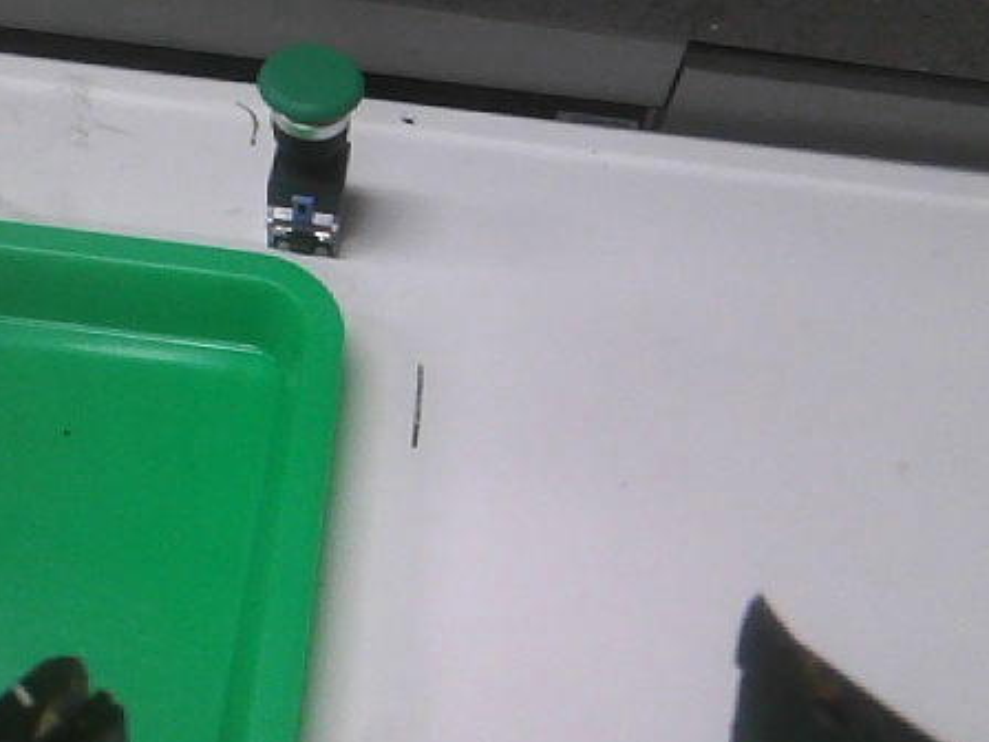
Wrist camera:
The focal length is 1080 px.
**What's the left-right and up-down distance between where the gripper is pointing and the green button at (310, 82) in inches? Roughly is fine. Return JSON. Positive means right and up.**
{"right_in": -1, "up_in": 2}

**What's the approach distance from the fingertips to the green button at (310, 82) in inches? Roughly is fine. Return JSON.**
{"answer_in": 12}

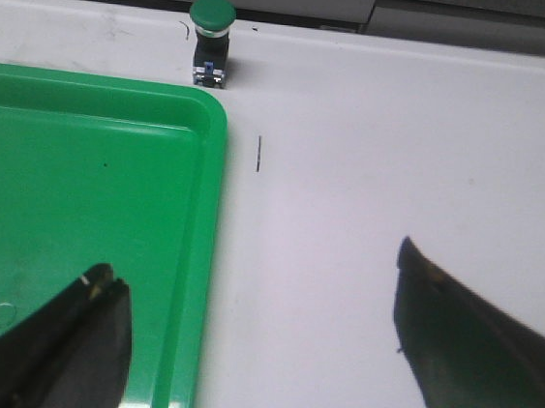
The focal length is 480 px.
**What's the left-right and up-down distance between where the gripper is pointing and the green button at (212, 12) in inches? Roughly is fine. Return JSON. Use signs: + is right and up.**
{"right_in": -1, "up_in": 2}

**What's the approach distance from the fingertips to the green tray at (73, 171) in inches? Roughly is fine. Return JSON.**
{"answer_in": 10}

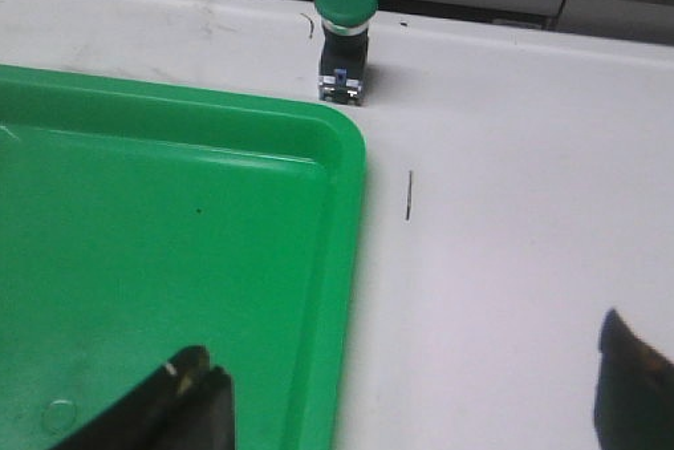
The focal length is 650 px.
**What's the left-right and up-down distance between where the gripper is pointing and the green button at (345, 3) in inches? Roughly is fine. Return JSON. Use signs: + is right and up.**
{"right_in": -1, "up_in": 2}

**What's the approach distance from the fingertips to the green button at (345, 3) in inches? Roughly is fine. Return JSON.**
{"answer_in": 12}

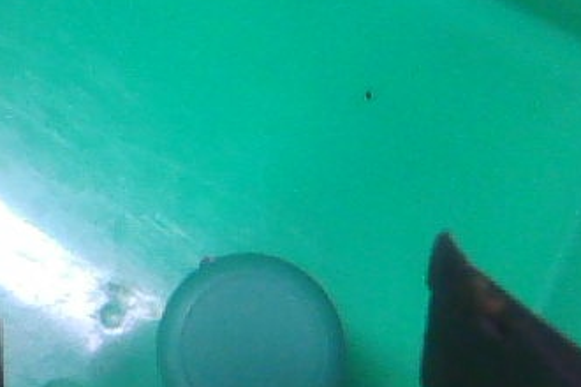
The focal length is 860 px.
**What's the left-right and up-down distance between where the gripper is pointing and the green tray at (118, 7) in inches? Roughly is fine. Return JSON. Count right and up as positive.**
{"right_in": -1, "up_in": 0}

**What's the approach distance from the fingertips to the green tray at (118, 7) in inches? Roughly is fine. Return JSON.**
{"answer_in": 7}

